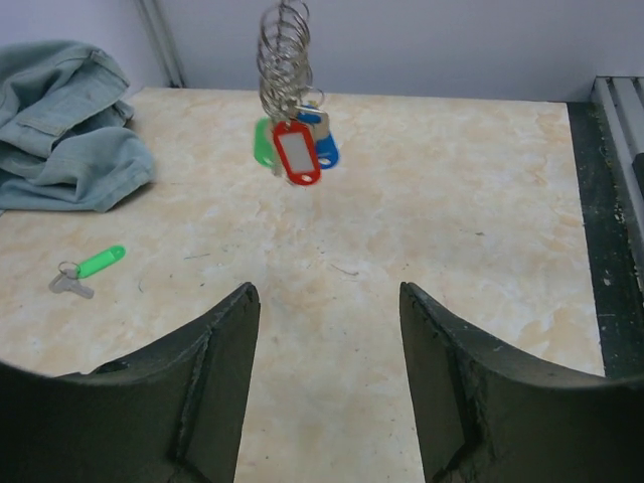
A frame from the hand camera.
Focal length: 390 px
Does the red tag at (297, 153) appear deeper in the image than the green tag at (88, 271)? True or false?

false

The red tag at (297, 153) and the green tag at (88, 271): distance?

0.26 m or so.

Calculate the distance from the spot at pixel (403, 191) to the spot at pixel (239, 118).

Somewhere around 0.31 m.

What's the depth to the spot at pixel (403, 191)?

Roughly 0.41 m from the viewpoint.

Answer this for the image: the spot at pixel (367, 419) closer to the camera than the spot at pixel (239, 118)? True or false?

true

If I drew a straight line from the spot at pixel (376, 237) to the spot at pixel (367, 419), how long would it be?

Just about 0.17 m.

